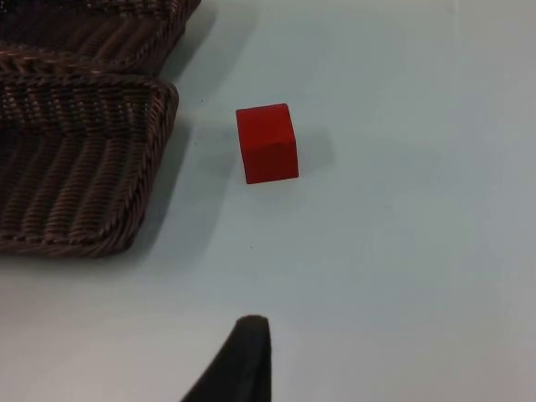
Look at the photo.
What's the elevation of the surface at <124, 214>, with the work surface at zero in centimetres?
Approximately 5.7 cm
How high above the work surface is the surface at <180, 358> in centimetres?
Approximately 0.0 cm
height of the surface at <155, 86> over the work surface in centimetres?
Approximately 6.6 cm
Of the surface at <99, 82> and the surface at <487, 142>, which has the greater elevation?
The surface at <99, 82>
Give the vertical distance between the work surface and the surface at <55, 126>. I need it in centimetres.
Approximately 1.8 cm
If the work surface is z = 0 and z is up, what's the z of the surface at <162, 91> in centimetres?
Approximately 6.6 cm
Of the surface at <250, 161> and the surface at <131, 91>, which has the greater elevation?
The surface at <131, 91>
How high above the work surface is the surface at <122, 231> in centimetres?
Approximately 5.1 cm
